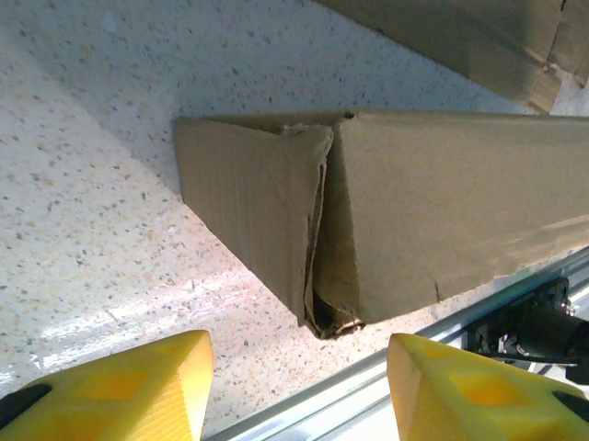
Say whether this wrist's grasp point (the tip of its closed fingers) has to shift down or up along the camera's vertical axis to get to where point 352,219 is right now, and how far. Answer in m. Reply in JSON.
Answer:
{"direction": "up", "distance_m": 0.034}

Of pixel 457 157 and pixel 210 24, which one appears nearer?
pixel 457 157

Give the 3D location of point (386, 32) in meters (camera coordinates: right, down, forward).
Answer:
(0.070, -0.144, 0.274)

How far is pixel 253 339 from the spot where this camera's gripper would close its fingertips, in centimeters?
19.0

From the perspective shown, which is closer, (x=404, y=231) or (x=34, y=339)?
(x=404, y=231)

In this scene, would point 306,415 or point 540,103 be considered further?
point 540,103

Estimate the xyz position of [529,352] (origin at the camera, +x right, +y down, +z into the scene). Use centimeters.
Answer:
(27.9, 15.7, 42.0)

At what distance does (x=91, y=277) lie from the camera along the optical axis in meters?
0.210

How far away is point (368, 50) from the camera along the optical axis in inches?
10.72

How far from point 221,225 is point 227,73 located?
0.376 ft

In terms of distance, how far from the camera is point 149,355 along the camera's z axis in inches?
2.97

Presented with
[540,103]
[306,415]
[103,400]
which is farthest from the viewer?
[540,103]

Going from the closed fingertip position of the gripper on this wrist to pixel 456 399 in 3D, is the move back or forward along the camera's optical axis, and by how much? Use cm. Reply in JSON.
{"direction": "back", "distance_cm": 3.3}

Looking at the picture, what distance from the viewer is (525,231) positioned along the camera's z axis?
121mm

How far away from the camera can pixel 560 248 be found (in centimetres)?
13.1

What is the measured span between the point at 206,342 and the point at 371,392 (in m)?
0.307

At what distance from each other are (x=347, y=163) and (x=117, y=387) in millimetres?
69

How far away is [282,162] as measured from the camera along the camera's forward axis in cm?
10.0

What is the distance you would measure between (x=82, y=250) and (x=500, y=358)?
1.491ft

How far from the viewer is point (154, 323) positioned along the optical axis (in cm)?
23.3

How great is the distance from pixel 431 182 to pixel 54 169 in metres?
0.192

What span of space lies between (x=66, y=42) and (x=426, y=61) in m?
0.263

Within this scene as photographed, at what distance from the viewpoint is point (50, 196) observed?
19.2cm

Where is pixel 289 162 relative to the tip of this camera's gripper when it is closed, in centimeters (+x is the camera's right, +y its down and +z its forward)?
(-0.3, -5.0, 0.3)

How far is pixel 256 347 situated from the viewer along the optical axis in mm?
274

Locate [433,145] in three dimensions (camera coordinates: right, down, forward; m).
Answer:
(0.040, -0.021, 0.101)

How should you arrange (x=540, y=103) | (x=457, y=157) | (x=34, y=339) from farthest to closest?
(x=540, y=103)
(x=34, y=339)
(x=457, y=157)
